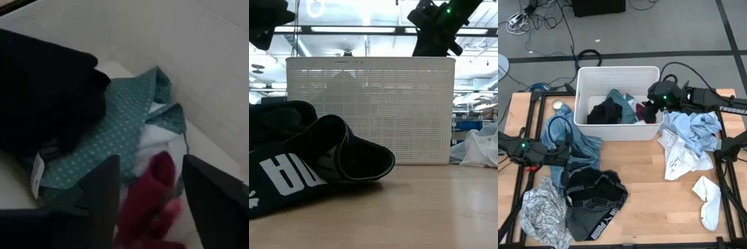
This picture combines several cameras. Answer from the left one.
Question: how far is the hand from the crumpled black garment located at <29, 87> at the finger tips
[inches] No need to be exact. Just the number.
Answer: 7

Question: In this image, how far are the gripper's fingertips from the teal dotted shirt located at <108, 131>? [inches] No need to be exact. Just the number.
Answer: 6

